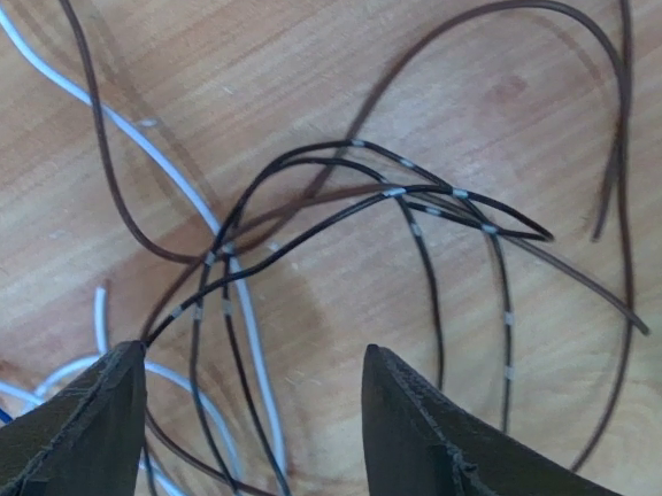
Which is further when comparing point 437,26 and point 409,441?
point 437,26

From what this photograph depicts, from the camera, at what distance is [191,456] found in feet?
0.581

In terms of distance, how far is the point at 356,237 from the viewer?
176 millimetres

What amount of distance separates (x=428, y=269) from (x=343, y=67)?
2.00 inches

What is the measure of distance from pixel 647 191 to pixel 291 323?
8.9cm

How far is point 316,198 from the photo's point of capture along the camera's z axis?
0.171 metres

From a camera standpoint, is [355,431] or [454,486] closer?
[454,486]

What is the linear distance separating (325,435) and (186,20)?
0.103m

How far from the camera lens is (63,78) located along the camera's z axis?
0.152m

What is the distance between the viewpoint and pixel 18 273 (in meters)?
0.166

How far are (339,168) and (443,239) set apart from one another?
0.030 meters

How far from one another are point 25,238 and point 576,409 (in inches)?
5.47

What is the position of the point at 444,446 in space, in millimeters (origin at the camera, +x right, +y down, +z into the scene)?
(14, 25, 94)

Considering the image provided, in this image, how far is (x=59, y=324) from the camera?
16.9 cm

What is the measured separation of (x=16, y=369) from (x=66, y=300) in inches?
0.82

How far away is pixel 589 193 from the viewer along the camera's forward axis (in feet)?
0.597

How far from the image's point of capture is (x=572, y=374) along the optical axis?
0.617 feet

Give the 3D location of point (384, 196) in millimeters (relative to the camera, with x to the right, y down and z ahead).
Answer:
(12, -12, 174)

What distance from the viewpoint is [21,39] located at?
15.2 centimetres

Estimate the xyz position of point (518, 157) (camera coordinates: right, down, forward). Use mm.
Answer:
(43, -21, 178)
